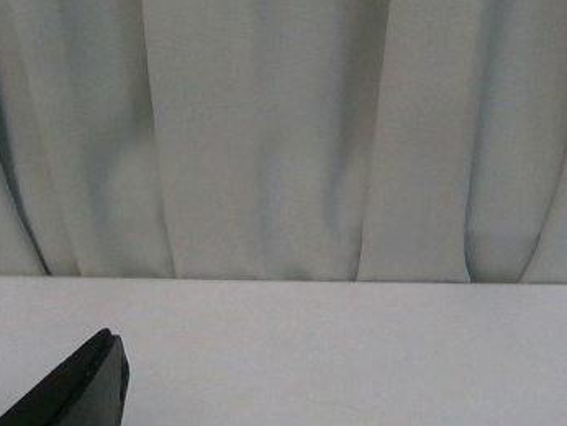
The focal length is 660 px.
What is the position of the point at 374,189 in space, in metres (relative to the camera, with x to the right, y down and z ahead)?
(0.062, -0.016, 0.440)

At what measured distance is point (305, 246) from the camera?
19.37 inches

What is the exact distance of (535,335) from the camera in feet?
1.511

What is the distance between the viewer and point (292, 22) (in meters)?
0.378

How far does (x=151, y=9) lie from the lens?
37.6cm

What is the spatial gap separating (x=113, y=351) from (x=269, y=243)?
0.396 metres

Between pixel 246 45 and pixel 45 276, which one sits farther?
pixel 45 276

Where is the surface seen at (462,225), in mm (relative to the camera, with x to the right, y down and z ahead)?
(126, 8, 455)

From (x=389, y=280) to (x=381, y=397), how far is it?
0.356 feet

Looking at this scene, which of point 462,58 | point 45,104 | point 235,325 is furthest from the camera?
point 235,325

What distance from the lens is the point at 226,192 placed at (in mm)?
458

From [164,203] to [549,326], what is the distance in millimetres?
291

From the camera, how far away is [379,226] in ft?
1.522

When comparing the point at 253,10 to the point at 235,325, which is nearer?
the point at 253,10

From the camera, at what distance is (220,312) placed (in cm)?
49.5

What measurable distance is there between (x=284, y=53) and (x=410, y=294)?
218 millimetres

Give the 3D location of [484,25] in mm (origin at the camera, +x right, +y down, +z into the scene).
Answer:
(111, -104, 354)

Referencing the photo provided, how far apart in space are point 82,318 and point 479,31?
34.4 cm

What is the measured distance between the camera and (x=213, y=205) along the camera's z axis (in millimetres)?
468

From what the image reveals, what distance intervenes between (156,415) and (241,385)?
0.057 metres

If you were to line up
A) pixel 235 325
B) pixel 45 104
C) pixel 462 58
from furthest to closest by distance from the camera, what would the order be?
pixel 235 325, pixel 45 104, pixel 462 58

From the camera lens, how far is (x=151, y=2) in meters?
0.374
